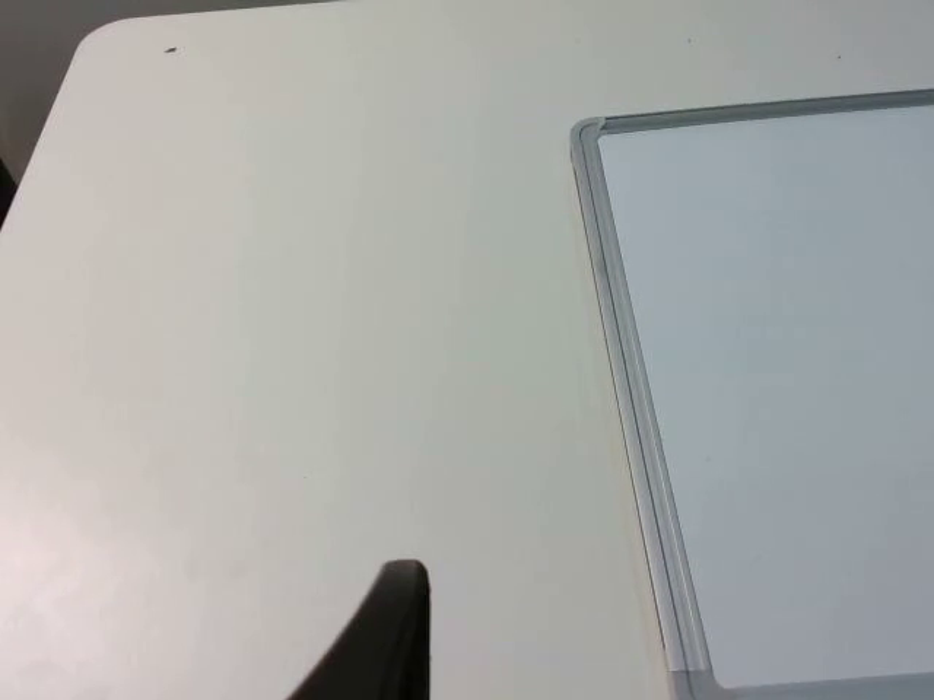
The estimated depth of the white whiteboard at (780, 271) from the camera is 20.1 inches.
